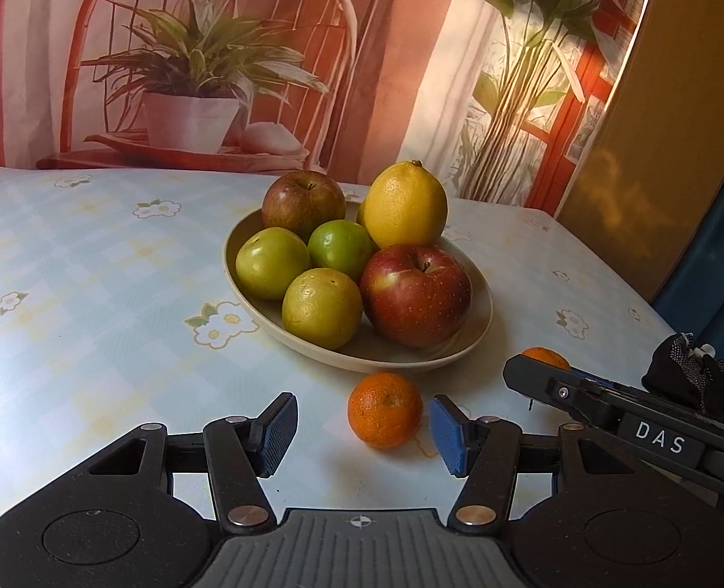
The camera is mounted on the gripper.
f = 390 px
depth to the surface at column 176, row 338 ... 208 millimetres
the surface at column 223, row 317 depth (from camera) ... 232 millimetres
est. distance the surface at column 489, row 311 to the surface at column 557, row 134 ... 549 millimetres
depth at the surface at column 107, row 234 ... 265 millimetres
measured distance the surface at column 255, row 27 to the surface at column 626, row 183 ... 727 millimetres
